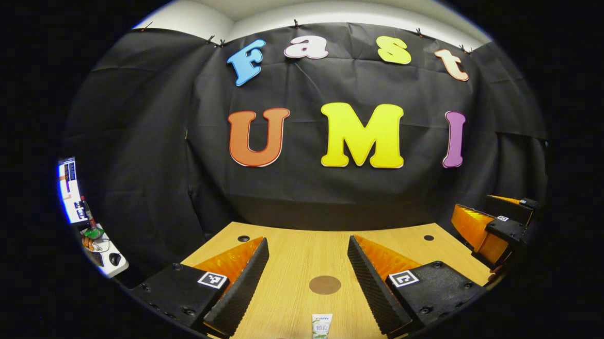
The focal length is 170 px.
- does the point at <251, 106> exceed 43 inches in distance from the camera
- no
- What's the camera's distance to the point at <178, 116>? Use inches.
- Roughly 23.6 inches from the viewpoint.
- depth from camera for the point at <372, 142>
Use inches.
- 25.3 inches.
